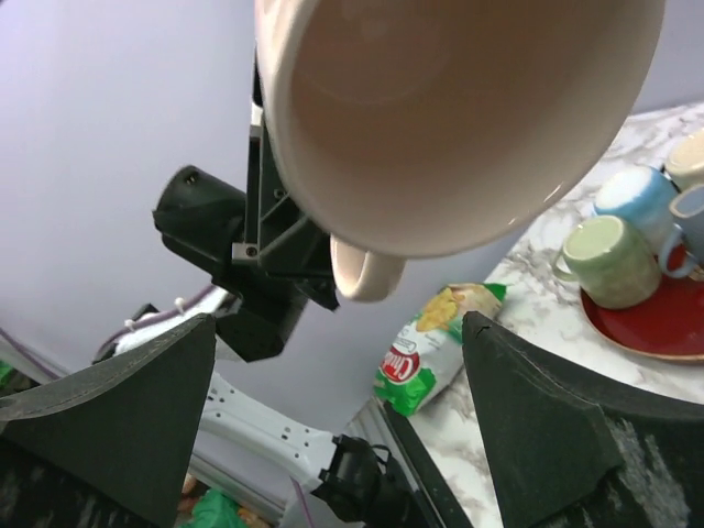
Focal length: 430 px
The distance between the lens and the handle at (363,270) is 138 millimeters.
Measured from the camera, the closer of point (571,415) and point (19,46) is point (571,415).
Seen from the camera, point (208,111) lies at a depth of 728 millimeters.
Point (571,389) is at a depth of 80 millimeters.
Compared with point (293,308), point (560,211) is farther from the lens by 437 millimeters.
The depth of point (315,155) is 115 millimeters.
